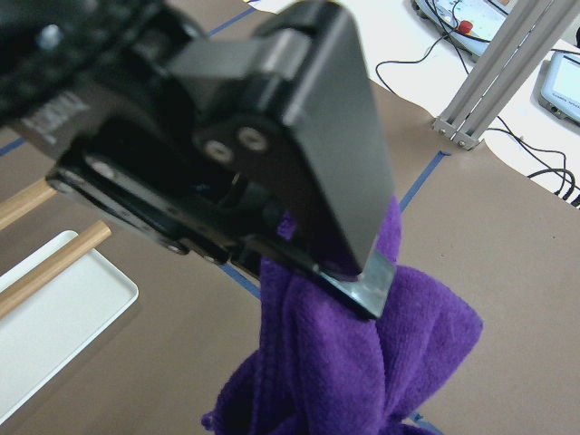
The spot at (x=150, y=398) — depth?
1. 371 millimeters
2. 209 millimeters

1

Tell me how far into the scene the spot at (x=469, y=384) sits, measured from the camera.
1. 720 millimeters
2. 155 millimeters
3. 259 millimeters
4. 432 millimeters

4

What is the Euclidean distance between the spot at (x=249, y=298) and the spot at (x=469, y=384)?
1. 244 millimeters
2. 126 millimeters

1

